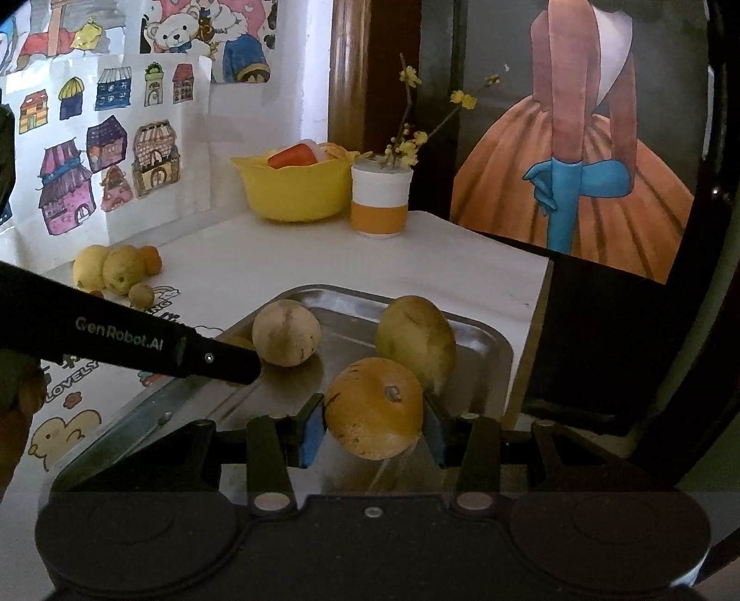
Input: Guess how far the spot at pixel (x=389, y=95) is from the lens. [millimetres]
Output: Approx. 575 mm.
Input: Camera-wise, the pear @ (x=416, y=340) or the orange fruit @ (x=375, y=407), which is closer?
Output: The orange fruit.
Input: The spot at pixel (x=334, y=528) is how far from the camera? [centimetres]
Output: Approx. 4.9 cm.
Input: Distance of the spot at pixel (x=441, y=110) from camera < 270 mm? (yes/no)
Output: No.
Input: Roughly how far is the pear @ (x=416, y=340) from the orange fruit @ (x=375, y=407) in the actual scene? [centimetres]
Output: Approx. 9.0 cm.
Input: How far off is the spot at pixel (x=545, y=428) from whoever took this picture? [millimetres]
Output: Approx. 84 mm.
